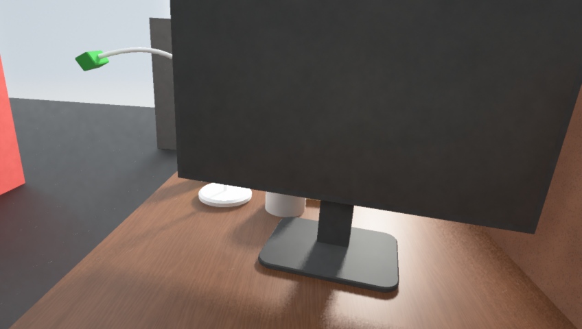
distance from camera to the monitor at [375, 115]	52 centimetres.
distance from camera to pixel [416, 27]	47 centimetres.
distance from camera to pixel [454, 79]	48 centimetres.
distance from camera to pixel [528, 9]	43 centimetres.
